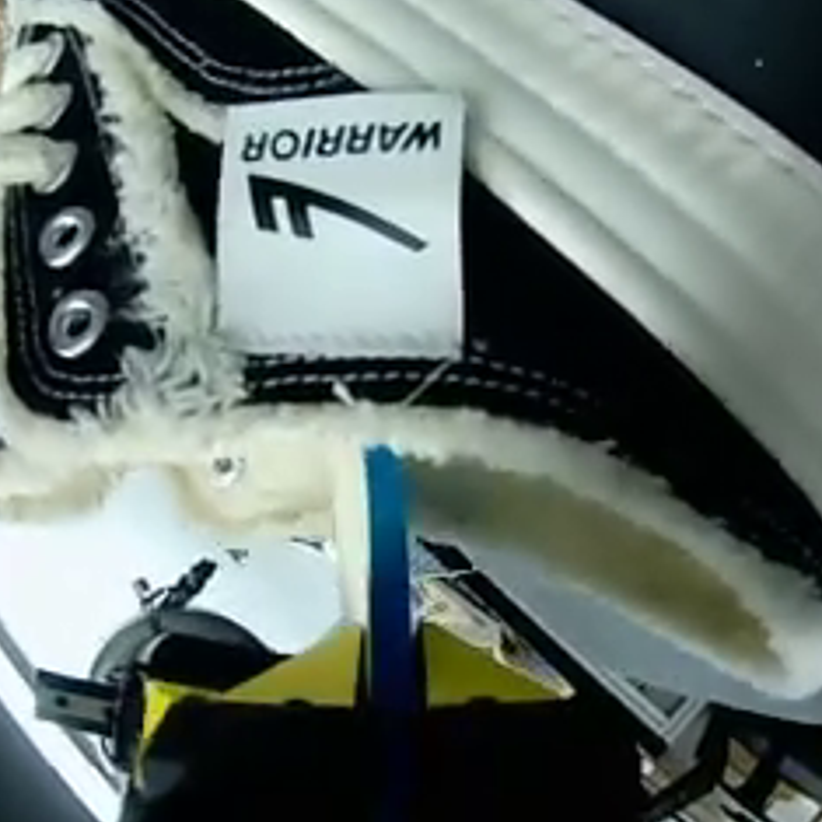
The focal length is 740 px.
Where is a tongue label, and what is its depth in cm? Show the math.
Location: (337, 201)
Edges: (341, 96), (341, 355)
Apparent size = 355 − 96 = 259 px
Physical size ≈ 3.5 cm
Depth = focal length × physical size / apparent size = 740 × 3.5 / 259 = 10.0 cm
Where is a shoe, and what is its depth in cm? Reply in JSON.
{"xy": [687, 386], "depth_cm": 8.2}
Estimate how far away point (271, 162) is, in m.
0.098
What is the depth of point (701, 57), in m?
0.089
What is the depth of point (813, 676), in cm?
8.5
